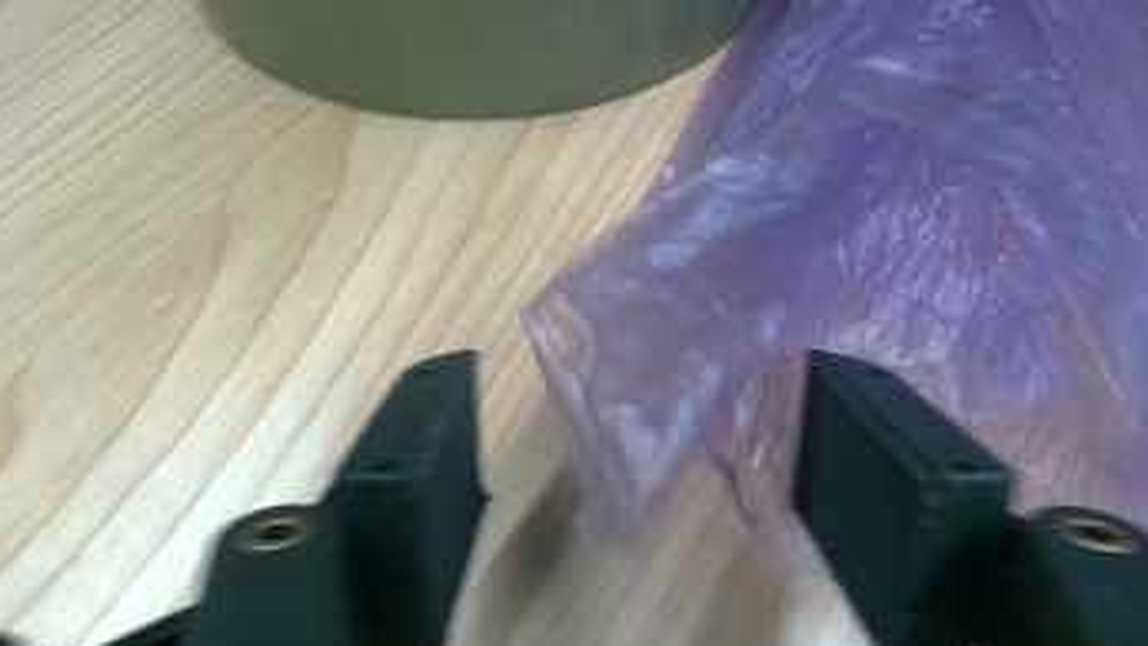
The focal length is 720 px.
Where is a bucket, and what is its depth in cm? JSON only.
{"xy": [464, 51], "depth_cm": 15.6}
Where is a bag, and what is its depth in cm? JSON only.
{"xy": [963, 214], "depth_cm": 14.2}
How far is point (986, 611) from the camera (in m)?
0.074
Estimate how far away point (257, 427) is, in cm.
12.8
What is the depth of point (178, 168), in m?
0.158
